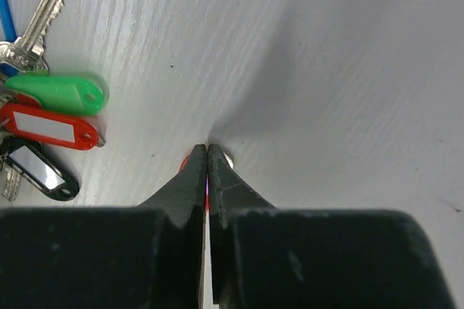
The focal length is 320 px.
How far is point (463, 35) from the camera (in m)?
0.127
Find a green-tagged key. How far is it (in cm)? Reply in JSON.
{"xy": [69, 94], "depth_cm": 15.0}
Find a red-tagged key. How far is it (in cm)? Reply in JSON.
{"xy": [33, 123], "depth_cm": 15.6}
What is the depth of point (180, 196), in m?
0.086
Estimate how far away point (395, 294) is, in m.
0.029
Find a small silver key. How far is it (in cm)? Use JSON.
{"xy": [22, 54], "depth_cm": 14.6}
